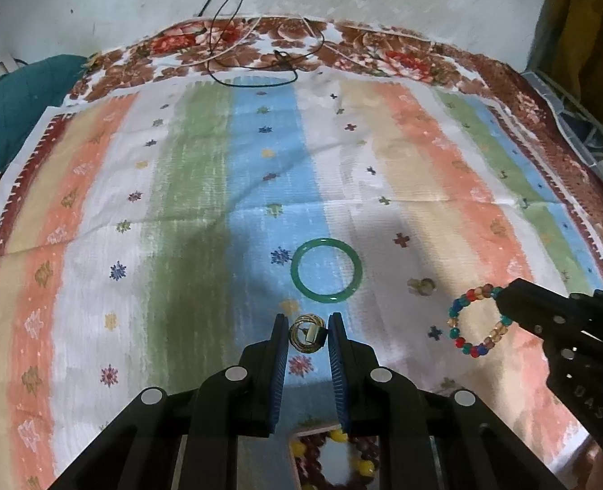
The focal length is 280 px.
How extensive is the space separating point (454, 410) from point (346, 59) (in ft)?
2.551

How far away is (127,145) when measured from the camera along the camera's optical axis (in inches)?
14.77

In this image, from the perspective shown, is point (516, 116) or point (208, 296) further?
point (516, 116)

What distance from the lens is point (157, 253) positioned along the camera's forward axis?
0.277 metres

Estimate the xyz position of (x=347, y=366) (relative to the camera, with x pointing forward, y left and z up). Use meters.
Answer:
(0.081, -0.014, -0.038)

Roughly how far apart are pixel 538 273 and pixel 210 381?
46.6 centimetres

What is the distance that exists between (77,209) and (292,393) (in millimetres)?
372

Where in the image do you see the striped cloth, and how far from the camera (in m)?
(195, 211), 0.314 m

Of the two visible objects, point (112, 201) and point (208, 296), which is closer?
point (208, 296)

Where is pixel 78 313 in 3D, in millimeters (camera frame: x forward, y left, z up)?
(223, 246, -72)

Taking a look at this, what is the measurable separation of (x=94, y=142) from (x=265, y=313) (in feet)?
1.486

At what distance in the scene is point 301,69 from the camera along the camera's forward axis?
56.3 cm

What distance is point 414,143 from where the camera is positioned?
0.437m

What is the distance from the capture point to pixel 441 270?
296 millimetres

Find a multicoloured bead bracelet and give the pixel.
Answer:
(478,321)

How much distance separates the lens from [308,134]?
0.413 meters

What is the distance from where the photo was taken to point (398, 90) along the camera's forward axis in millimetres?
559

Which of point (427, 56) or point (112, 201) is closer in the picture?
point (112, 201)

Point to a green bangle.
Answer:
(326,270)

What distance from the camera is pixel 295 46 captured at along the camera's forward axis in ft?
2.000

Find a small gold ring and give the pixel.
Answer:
[306, 339]
